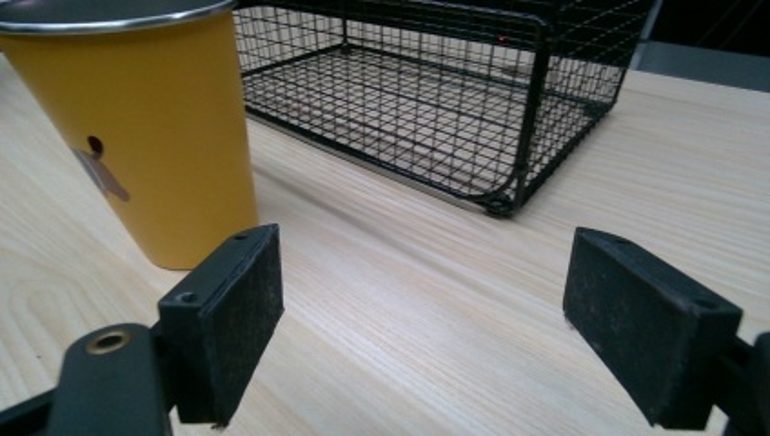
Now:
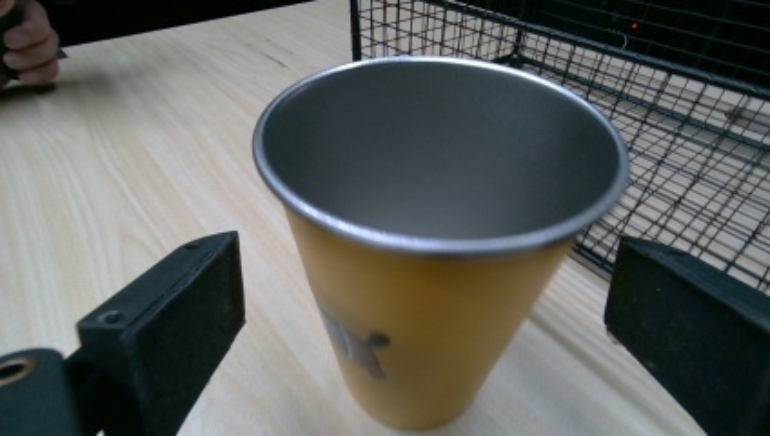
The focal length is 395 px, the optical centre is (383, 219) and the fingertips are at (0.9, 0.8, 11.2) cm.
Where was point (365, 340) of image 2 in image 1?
[92, 153]
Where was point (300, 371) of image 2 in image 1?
[106, 253]
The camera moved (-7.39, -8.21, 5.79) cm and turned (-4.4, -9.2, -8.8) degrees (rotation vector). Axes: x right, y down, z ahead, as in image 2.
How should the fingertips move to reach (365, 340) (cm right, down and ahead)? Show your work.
Match in image 1: (92, 153)
Lens distortion: small
With the camera's turn undone = (92, 153) rotated by (4.4, 9.2, 8.8) degrees = (190, 93)
Shift in y = 93 - 340 = -247 px
Pixels from centre = 93 - 219 = -126 px
Depth = (focal length · move down - pixels from centre · move ahead) / shift = (395 · (-8.21) - (-126) · 5.79) / (-247) = (-3242.95 - (-729.54)) / (-247) = -2513.41 / (-247) = 10.2 cm
Right of the camera = (x - centre x) · depth / focal length = (365 - 383) · 10.2 / 395 = -0.5 cm
Down from the camera = (y - centre y) · depth / focal length = (340 - 219) · 10.2 / 395 = 3.1 cm
From the fingertips = (right, down, depth) - fingertips = (-0.5, 3.1, 10.2) - (0.9, 0.8, 11.2) = (-1.4, 2.3, -1.0) cm
Between the fingers? no
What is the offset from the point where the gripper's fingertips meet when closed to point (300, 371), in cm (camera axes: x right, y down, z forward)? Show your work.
Match in image 1: (106, 253)
Lens distortion: small
With the camera's turn undone = (106, 253) rotated by (4.4, 9.2, 8.8) degrees = (192, 187)
Shift in y = 187 - 371 = -184 px
Pixels from centre = 187 - 219 = -32 px
Depth = (focal length · move down - pixels from centre · move ahead) / shift = (395 · (-8.21) - (-32) · 5.79) / (-184) = (-3242.95 - (-185.28)) / (-184) = -3057.67 / (-184) = 16.6 cm
Right of the camera = (x - centre x) · depth / focal length = (300 - 383) · 16.6 / 395 = -3.5 cm
Down from the camera = (y - centre y) · depth / focal length = (371 - 219) · 16.6 / 395 = 6.4 cm
From the fingertips = (right, down, depth) - fingertips = (-3.5, 6.4, 16.6) - (0.9, 0.8, 11.2) = (-4.4, 5.6, 5.4) cm
Between the fingers? no
